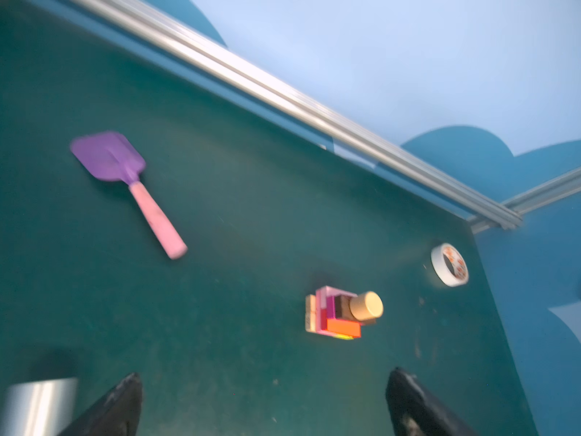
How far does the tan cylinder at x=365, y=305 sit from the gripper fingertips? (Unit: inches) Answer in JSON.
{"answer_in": 9.8}
